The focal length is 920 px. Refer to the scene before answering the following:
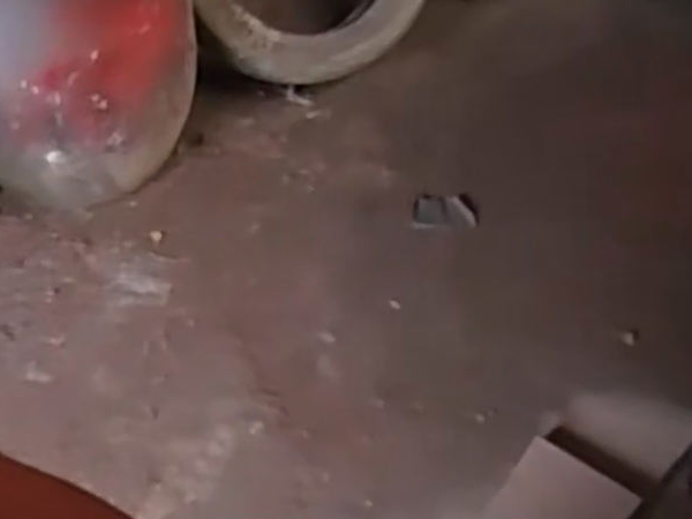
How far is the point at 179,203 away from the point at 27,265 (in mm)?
297

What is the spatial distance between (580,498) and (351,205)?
63.2 cm

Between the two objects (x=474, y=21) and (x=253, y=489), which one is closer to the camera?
(x=253, y=489)

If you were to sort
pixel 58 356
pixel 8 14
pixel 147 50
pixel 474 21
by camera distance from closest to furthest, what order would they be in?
pixel 8 14 → pixel 147 50 → pixel 58 356 → pixel 474 21

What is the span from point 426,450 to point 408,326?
229 millimetres

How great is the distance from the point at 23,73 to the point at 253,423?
64.4 cm

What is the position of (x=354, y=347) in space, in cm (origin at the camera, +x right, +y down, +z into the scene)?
(1.1, 14.6, 157.8)

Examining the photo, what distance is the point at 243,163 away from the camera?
1761 millimetres

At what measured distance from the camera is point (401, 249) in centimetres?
167.8

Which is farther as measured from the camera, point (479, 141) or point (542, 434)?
point (479, 141)

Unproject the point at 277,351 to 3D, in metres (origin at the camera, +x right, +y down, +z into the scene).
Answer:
(-0.118, 0.152, 1.567)

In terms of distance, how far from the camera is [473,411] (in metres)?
1.501

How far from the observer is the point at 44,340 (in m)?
1.543

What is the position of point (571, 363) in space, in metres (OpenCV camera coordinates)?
(0.370, 0.169, 1.603)

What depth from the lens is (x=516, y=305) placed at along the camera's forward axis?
166.1 centimetres

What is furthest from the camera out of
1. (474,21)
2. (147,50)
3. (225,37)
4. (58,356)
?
(474,21)

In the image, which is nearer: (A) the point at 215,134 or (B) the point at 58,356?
(B) the point at 58,356

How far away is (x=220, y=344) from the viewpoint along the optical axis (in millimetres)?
1563

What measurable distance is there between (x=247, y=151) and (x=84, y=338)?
1.568 ft

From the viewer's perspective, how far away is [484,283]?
5.500 feet

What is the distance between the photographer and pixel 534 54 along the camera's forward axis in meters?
2.055

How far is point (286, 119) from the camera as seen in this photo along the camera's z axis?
181.3 centimetres

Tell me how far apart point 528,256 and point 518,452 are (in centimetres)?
42.0
